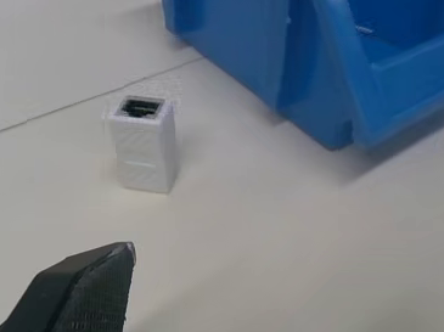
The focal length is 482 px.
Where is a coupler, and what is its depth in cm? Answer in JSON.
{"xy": [142, 144], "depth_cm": 17.7}
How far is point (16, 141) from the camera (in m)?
0.21
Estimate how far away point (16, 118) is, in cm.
22.2
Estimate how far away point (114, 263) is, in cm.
9.0
